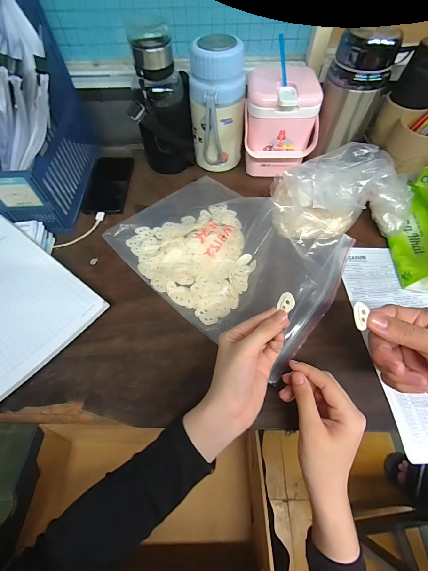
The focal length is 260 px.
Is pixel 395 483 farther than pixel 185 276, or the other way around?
pixel 395 483

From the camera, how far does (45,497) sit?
16.85 inches

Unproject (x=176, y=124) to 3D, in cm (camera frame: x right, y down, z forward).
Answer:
(-6.5, -28.1, 46.1)

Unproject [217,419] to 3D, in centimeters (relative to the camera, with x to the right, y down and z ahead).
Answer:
(0.3, 12.9, 25.4)

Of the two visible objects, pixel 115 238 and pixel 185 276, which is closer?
pixel 185 276

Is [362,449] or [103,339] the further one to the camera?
[362,449]

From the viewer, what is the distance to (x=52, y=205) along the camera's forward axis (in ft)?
1.404

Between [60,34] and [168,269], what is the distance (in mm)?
444

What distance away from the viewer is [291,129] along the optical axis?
45.0cm

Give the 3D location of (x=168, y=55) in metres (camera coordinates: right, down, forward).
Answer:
(-0.069, -0.350, 0.401)

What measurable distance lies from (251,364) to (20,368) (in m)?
0.286

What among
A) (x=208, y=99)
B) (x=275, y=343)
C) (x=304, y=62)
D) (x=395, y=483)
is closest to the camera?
(x=275, y=343)

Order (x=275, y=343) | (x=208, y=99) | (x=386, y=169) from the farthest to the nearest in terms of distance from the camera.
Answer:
(x=208, y=99)
(x=386, y=169)
(x=275, y=343)

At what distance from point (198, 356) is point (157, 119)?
391 millimetres

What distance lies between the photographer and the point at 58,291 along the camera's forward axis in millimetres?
385

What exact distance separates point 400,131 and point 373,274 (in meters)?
0.246

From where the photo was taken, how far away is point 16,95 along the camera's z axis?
0.318m

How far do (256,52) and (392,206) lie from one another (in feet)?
1.191

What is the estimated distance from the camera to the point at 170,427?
0.275 meters

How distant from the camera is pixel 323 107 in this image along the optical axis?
1.512ft

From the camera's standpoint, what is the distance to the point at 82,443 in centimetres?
46.6

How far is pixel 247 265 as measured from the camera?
1.367 ft

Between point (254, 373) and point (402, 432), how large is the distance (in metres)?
0.201
